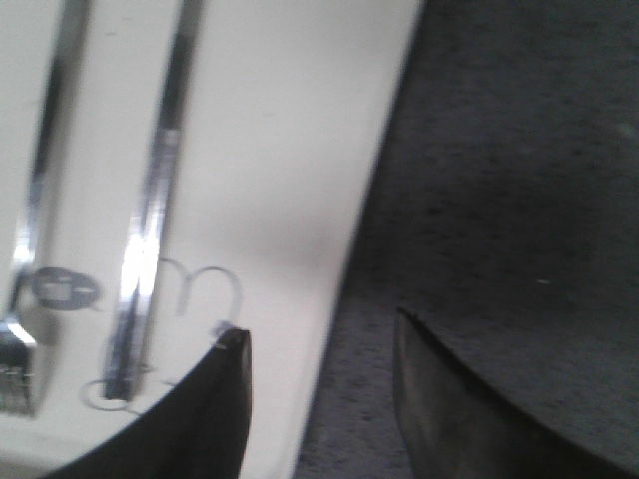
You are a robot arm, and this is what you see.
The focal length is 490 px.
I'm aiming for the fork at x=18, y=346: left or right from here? Easy: left.
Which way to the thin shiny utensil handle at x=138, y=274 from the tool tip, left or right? Confirmed: left.
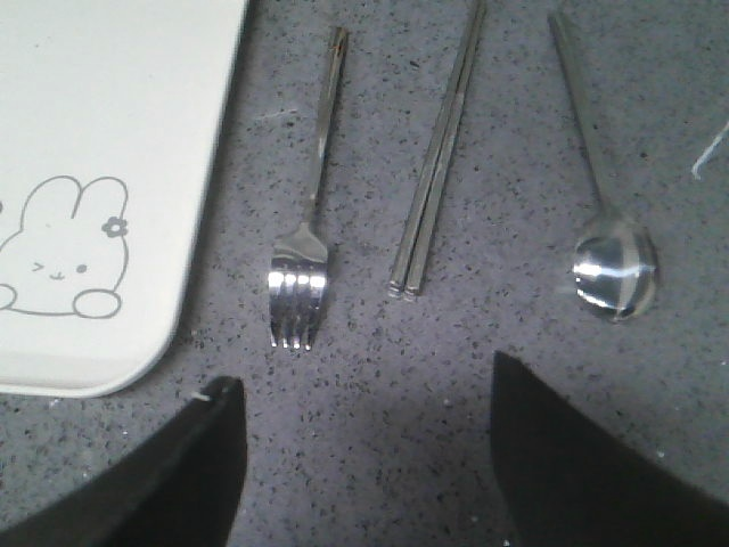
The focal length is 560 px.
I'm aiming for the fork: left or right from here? Easy: left.
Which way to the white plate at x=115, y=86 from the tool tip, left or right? Confirmed: left.
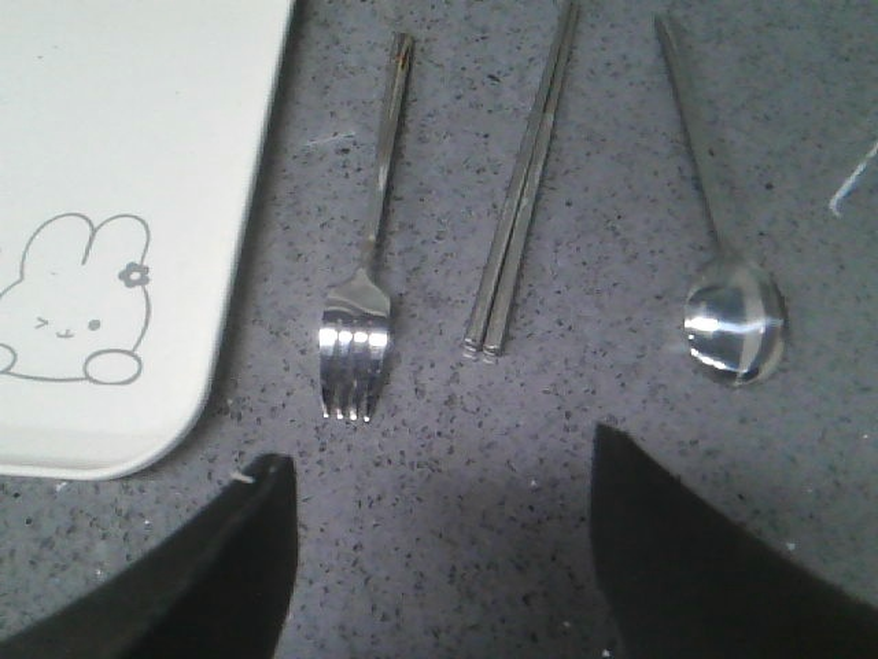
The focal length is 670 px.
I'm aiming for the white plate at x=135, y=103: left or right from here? Easy: left.
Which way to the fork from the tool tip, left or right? Confirmed: left.
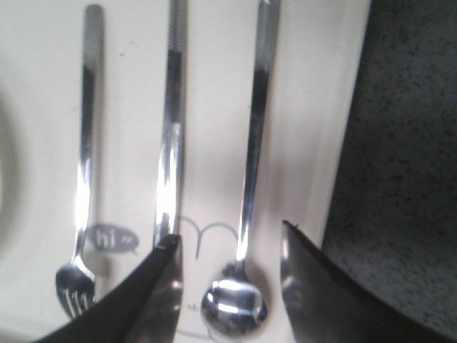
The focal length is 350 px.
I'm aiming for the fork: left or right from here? Easy: left.
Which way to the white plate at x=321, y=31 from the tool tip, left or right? Confirmed: right.
